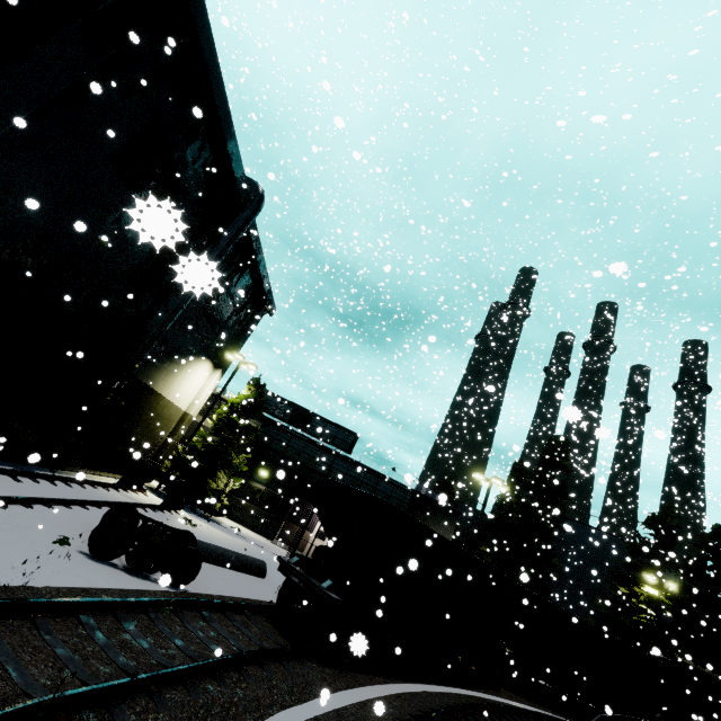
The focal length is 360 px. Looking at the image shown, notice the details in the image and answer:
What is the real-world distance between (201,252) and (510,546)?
30.5m

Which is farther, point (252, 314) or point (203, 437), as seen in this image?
point (252, 314)

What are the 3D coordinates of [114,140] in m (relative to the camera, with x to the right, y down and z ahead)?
(-8.41, -7.53, 12.32)

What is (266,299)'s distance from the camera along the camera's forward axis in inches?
1102

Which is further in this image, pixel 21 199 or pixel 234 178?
pixel 234 178

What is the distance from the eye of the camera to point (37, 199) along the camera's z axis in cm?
1093

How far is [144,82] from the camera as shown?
9516 mm

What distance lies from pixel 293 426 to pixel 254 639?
2380 centimetres

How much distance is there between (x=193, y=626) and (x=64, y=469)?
504 inches

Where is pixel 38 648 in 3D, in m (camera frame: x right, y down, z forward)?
(-4.58, 4.10, 5.13)

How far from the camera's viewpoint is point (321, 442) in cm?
3062

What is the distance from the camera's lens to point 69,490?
43.5 feet

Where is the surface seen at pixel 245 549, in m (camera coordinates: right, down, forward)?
(-6.03, 9.85, 18.81)

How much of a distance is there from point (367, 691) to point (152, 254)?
1777cm

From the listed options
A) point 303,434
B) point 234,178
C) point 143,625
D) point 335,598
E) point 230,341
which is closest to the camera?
point 143,625

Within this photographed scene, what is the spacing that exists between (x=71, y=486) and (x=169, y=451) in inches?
445

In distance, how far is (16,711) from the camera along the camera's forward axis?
377 cm

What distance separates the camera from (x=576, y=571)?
34781 mm

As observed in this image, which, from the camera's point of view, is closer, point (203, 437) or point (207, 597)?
point (207, 597)

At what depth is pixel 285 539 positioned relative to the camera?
27984mm

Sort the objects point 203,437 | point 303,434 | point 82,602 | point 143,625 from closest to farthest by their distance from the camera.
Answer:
point 82,602 < point 143,625 < point 203,437 < point 303,434

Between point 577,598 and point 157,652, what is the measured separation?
4014cm

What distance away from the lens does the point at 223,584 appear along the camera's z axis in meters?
12.1
